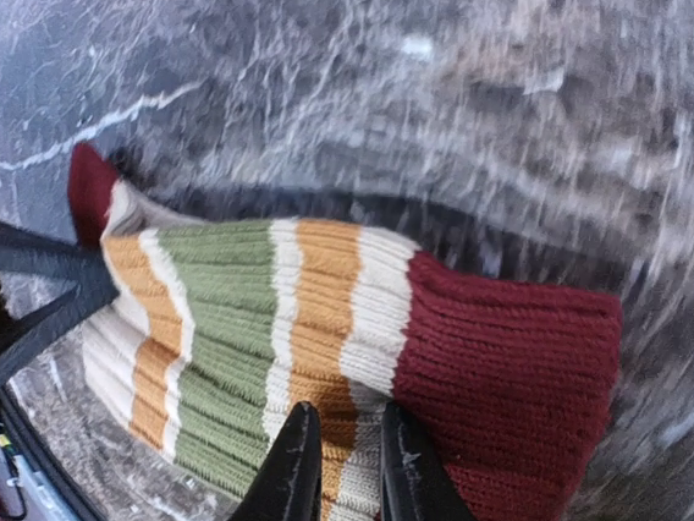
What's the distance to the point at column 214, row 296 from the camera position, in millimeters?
Depth: 104 millimeters.
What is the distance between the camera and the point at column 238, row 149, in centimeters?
11 centimeters.
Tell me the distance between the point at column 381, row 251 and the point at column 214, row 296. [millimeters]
Just about 48 millimeters.
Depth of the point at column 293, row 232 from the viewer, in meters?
It's roughly 0.09 meters from the lens.
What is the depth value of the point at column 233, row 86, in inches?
The point at column 233, row 86 sits about 4 inches away.
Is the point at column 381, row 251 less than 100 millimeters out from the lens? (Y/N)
Y
